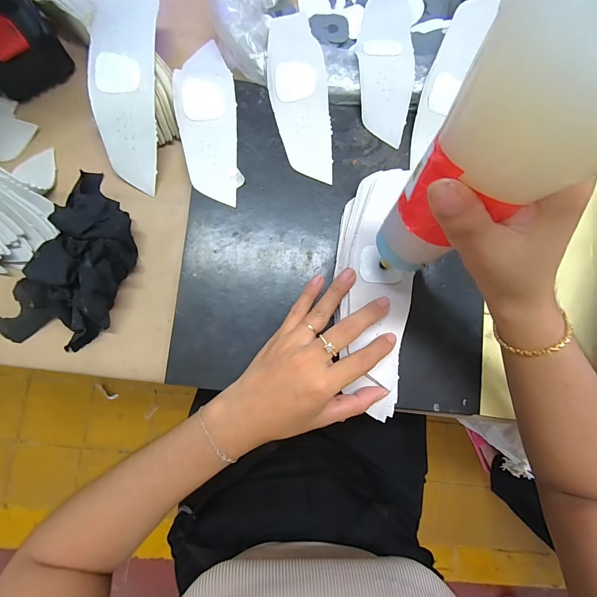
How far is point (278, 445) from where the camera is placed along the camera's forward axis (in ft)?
1.440

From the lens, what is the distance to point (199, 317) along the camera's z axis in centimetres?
28.7

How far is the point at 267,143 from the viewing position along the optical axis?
30.9 centimetres

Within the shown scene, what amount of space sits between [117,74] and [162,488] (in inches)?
14.17

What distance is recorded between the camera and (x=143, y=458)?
0.826ft

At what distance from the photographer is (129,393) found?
100.2 cm

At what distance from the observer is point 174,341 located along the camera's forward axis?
283 millimetres

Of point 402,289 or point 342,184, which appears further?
point 342,184

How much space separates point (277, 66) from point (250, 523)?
1.565 ft

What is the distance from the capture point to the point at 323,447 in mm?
442

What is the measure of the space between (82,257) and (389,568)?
356mm

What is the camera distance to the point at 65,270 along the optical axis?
25.4cm

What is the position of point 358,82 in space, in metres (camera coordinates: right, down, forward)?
(0.059, -0.213, 0.306)

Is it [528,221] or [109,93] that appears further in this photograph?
[109,93]

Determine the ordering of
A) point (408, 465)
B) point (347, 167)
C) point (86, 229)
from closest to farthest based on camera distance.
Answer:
point (86, 229), point (347, 167), point (408, 465)

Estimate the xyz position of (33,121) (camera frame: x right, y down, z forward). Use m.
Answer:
(-0.274, -0.184, 0.319)

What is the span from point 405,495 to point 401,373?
0.869ft

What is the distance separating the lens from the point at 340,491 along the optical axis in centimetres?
36.9

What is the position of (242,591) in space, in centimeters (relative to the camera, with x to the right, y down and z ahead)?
(-3.9, 20.3, 21.0)

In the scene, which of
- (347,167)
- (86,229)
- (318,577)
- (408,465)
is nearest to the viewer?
(318,577)

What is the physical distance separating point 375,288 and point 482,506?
1.177m

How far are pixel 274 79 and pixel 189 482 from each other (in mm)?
376
